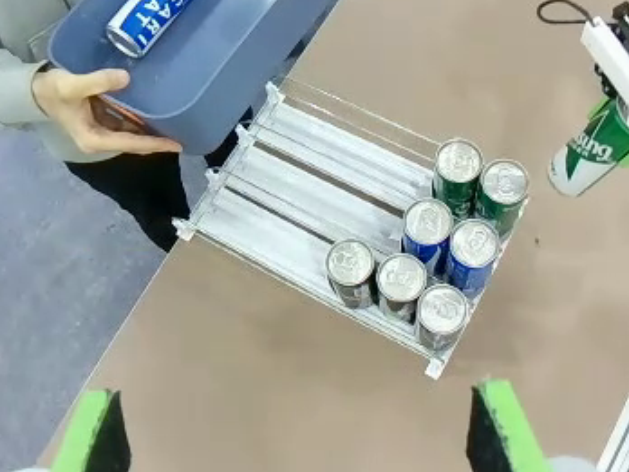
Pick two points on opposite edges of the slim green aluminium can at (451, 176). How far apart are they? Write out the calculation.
Real span ≈ 4.6 cm
Edges: (434, 173), (476, 182)
Span in the image = sqrt((476 - 434)^2 + (182 - 173)^2) = 43 px
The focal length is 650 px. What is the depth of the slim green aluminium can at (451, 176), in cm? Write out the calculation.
Distance from the camera = focal length * real span / span in the image = 650 * 4.6 / 43 = 69.5 cm
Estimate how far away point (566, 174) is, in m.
0.624
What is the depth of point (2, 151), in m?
2.049
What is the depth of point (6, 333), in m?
1.783
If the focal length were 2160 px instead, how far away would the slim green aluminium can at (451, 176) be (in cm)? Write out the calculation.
Distance from the camera = focal length * real span / span in the image = 2160 * 4.6 / 43 = 231.1 cm
